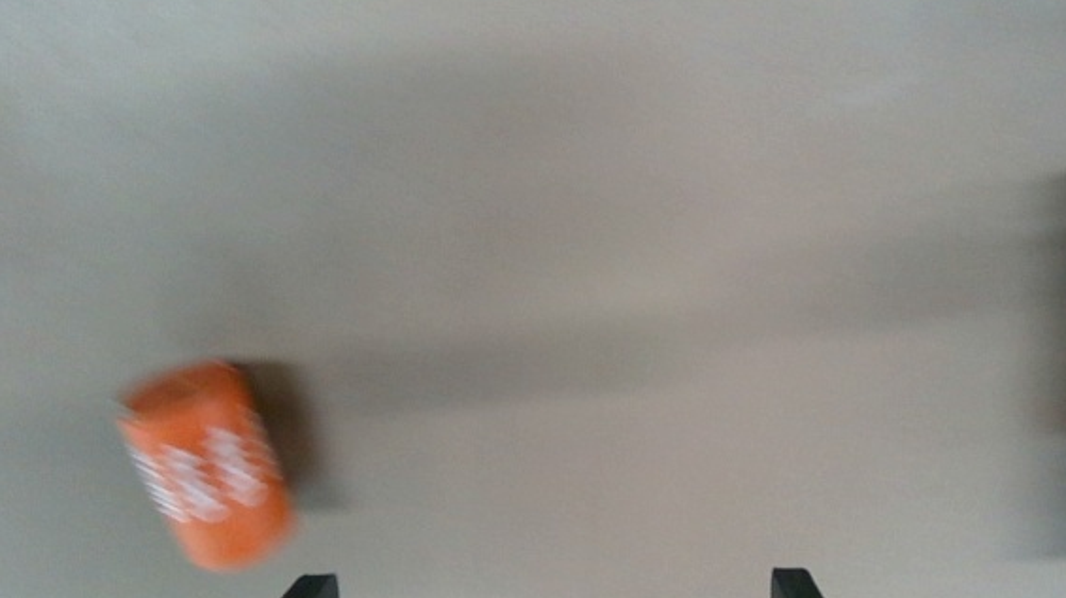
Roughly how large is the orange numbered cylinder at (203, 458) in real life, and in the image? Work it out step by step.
Actual size: about 9.0 cm
Edges: (171, 372), (245, 566)
Size in pixels = sqrt((245 - 171)^2 + (566 - 372)^2) = 208 px
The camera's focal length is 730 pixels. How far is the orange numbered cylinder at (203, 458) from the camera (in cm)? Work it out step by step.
Depth = focal length * actual size / size in pixels = 730 * 9.0 / 208 = 31.6 cm
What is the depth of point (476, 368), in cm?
31.3
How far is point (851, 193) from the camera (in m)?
0.271
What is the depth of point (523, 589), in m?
0.367
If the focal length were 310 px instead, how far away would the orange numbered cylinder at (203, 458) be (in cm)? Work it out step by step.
Depth = focal length * actual size / size in pixels = 310 * 9.0 / 208 = 13.4 cm
